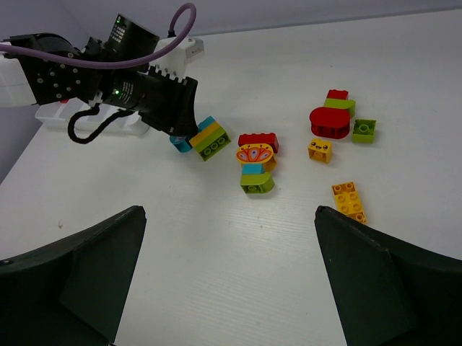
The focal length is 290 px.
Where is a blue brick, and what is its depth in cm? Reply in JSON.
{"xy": [255, 169], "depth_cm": 44.6}
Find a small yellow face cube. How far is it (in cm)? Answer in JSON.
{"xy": [320, 149], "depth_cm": 42.8}
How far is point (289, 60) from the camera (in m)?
0.586
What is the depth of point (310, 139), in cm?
47.7
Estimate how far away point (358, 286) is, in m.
0.098
